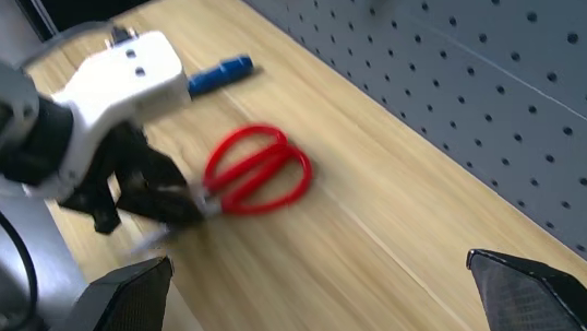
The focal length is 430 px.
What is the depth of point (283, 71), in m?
0.429
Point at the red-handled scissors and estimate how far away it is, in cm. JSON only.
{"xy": [260, 166], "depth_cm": 36.7}
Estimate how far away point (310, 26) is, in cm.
41.6
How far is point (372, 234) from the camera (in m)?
0.322
